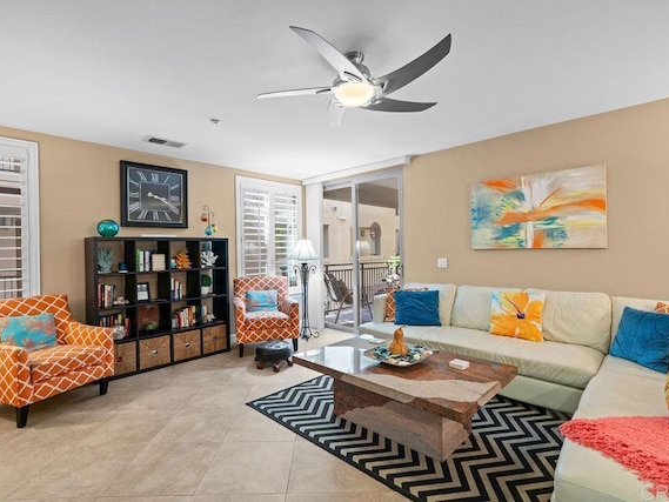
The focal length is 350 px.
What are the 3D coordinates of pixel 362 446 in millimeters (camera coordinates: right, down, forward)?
(192, 1327, 2378)

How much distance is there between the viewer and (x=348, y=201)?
5.54 m

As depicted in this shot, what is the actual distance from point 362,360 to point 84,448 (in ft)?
6.60

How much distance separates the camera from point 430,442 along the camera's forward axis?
7.19ft

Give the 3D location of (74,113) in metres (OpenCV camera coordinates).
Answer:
(-2.28, -1.21, 3.09)

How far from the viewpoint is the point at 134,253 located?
392 cm

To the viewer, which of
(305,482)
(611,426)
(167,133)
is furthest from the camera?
(167,133)

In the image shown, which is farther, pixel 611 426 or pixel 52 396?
pixel 52 396

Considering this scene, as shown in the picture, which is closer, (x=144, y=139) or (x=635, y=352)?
(x=635, y=352)

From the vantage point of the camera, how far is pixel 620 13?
72.2 inches

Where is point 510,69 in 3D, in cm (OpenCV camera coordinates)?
(121, -124, 239)

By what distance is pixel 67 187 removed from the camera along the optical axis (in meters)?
3.73

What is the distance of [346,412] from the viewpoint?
2671mm

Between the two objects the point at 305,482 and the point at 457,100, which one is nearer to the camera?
the point at 305,482

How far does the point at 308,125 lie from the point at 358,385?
2430 millimetres

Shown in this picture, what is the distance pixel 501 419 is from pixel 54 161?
4833 mm

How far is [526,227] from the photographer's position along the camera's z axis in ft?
11.9

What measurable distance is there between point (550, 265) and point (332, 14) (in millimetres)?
3099

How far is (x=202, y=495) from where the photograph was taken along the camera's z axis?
76.2 inches

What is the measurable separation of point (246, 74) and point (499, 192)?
2.82 m

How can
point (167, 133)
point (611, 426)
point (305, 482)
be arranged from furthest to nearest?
1. point (167, 133)
2. point (305, 482)
3. point (611, 426)

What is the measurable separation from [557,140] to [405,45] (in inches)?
87.4

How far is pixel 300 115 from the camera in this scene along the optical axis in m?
3.19
